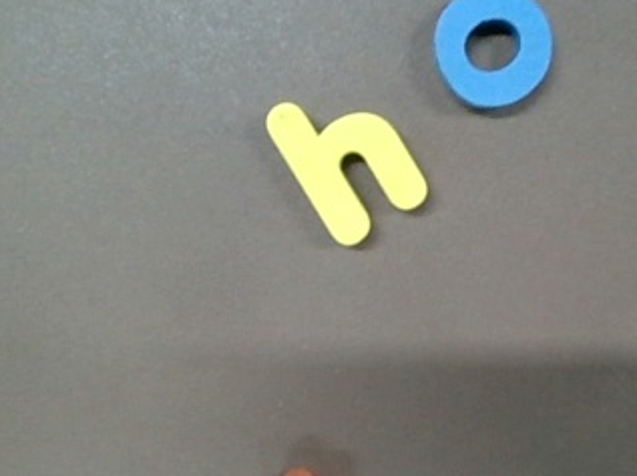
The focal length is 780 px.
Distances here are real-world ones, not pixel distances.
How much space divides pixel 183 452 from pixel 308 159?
0.245 ft

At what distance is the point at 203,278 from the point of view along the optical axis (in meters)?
0.180

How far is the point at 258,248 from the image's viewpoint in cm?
17.8

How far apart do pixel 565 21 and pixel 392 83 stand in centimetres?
4.0

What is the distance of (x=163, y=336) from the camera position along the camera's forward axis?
182 millimetres

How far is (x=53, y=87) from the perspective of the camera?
0.181 m

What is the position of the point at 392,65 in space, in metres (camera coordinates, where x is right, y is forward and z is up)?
(0.017, 0.173, 0.038)

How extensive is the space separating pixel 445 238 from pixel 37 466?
0.110 meters

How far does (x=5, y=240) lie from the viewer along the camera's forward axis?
0.184m

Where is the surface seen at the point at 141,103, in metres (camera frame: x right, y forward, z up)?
(-0.039, 0.180, 0.030)

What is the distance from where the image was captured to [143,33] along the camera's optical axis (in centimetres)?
17.9

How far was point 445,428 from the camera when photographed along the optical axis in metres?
0.176

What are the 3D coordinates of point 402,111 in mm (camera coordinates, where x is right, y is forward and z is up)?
(19, 174, 28)

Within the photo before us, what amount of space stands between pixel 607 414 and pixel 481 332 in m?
0.035

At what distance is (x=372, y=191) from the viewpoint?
175 mm

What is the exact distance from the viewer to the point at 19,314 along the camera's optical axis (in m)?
0.185

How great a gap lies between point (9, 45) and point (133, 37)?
2.8 centimetres

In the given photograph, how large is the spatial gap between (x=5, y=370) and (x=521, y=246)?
0.403 ft
